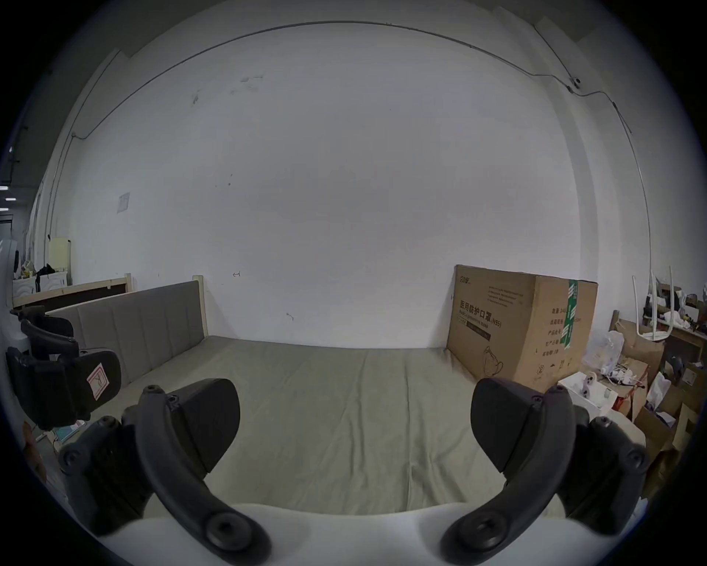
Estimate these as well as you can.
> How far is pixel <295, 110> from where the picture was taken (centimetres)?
96.5 cm.
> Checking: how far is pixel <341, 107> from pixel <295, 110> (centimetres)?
28.7 cm.
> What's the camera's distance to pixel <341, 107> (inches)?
38.0 in.
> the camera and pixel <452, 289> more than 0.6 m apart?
Yep.
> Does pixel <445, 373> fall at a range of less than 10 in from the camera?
Nope.
